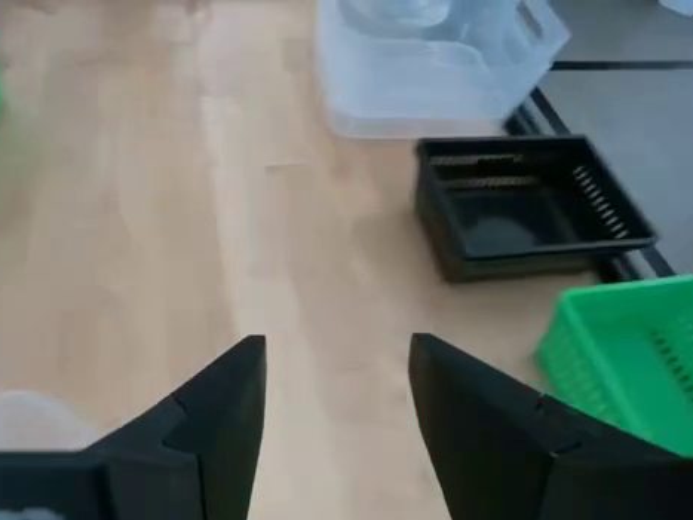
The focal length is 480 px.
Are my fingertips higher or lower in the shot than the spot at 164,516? higher
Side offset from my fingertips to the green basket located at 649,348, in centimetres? right 24.5 centimetres
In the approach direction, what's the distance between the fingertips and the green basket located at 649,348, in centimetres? 20.4 centimetres
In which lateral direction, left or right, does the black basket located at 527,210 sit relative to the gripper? right
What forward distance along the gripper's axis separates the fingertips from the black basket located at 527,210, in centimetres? 30.6 centimetres
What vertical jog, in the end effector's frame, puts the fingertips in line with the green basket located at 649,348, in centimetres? down 11.5 centimetres
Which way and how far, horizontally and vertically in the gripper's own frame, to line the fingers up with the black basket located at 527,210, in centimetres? right 19.1 centimetres / down 3.9 centimetres
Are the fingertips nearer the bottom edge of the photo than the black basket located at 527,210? yes
